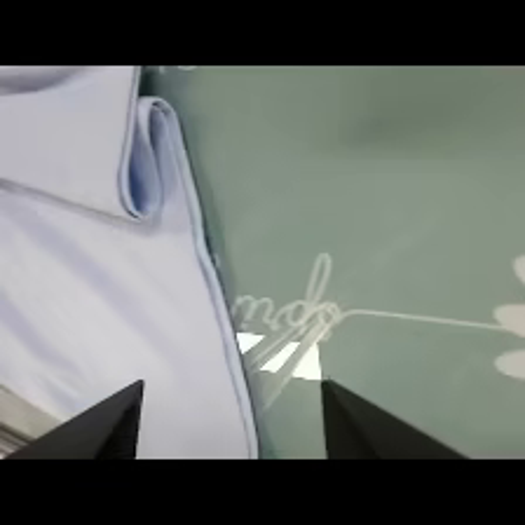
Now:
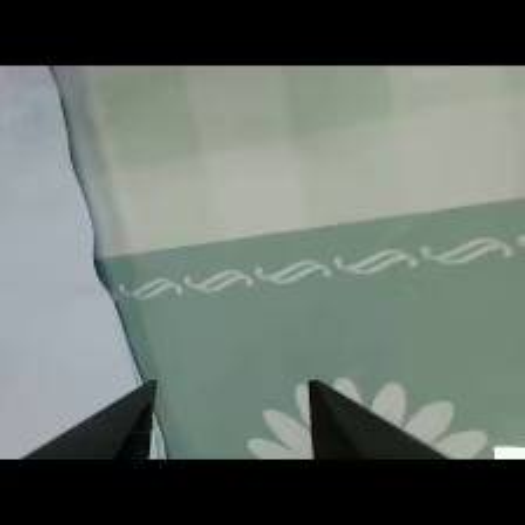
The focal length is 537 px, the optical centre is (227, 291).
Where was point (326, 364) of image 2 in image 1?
out of view
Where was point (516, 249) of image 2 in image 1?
out of view
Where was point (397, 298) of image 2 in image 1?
out of view
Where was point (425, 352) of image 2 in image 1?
out of view
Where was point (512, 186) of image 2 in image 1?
out of view
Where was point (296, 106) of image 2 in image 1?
out of view
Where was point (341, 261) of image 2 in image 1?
out of view
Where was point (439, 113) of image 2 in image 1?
out of view
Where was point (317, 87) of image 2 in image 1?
out of view
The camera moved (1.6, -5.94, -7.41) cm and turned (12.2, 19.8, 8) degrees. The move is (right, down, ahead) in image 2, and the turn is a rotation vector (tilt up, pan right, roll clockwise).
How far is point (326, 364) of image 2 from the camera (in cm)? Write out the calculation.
In image 1: out of view, so can't triangulate
Estimated depth ≈ 26.1 cm
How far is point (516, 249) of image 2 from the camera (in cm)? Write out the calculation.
In image 1: out of view, so can't triangulate
Estimated depth ≈ 22.3 cm
